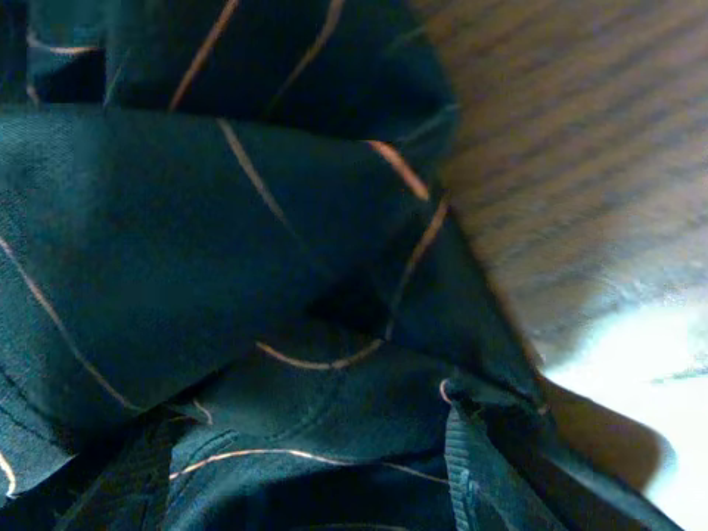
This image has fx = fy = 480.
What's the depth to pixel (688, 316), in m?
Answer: Roughly 0.089 m.
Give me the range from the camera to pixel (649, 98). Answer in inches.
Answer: Roughly 3.0 in.
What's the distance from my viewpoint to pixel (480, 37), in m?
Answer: Roughly 0.077 m.
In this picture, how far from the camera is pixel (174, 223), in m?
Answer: Roughly 0.072 m.
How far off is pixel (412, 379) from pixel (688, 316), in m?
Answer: Roughly 0.049 m.
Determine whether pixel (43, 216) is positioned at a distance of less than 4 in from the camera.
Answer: Yes.
